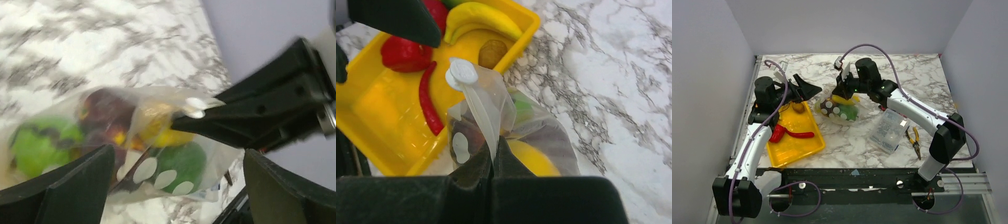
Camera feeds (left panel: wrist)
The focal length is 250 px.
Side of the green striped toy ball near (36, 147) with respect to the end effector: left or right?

Left for the green striped toy ball near (36, 147).

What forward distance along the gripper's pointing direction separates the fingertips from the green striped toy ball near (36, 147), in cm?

About 5.1 centimeters along the axis.

